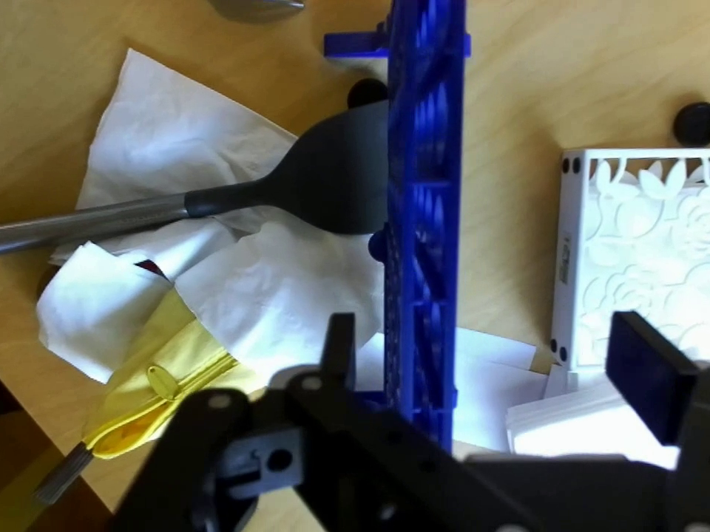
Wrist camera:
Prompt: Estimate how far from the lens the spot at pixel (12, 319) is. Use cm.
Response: Roughly 42.8 cm.

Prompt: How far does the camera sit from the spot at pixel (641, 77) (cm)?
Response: Roughly 37.6 cm.

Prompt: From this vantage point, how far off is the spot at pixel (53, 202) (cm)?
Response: Roughly 40.7 cm.

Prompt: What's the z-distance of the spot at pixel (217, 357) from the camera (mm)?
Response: Roughly 370 mm.

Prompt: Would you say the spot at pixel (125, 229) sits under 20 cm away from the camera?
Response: No.

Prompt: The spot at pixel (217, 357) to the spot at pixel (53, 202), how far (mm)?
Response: Roughly 169 mm.

